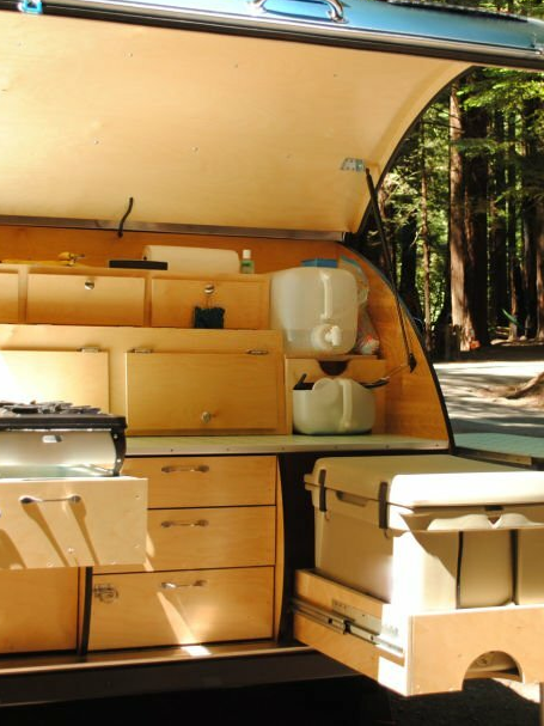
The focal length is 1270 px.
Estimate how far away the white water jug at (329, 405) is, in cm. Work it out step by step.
Endpoints: (291, 405), (376, 405)
Actual size ≈ 34.3 cm
Size in pixels = 376 - 291 = 85 px
Distance from the camera = focal length × actual size / size in pixels = 1270 × 34.3 / 85 = 512.5 cm
